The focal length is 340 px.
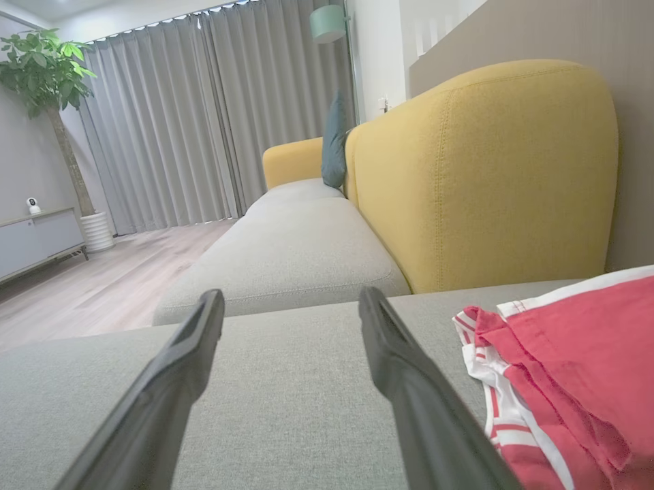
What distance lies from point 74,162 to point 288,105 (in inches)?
87.08

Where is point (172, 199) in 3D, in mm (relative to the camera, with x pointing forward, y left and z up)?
(3780, 1799, 541)

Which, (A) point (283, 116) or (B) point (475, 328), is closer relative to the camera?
(B) point (475, 328)

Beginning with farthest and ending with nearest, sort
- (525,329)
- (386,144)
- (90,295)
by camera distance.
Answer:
(90,295)
(386,144)
(525,329)

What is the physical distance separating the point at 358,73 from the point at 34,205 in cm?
307.3

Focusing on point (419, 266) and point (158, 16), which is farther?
point (158, 16)

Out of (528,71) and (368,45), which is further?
(368,45)

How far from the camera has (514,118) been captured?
0.544m

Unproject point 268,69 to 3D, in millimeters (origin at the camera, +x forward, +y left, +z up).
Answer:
(3520, 601, 1798)

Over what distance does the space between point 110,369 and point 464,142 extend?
23.48 inches

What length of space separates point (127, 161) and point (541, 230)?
414.9 cm

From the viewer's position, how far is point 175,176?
3727 mm

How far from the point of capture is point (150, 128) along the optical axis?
11.775 feet

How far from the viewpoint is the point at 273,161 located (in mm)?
2904

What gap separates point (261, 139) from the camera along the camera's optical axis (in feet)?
12.070

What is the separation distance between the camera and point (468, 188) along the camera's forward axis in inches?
22.39

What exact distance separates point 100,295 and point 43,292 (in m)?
0.628

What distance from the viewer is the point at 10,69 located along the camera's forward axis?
8.070ft

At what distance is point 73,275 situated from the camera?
2.349m

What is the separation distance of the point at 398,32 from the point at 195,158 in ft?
8.697

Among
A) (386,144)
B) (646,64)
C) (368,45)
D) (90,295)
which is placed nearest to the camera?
(646,64)

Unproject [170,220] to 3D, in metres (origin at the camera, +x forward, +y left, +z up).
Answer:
(3.839, 1.852, 0.301)

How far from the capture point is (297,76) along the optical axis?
3.552m
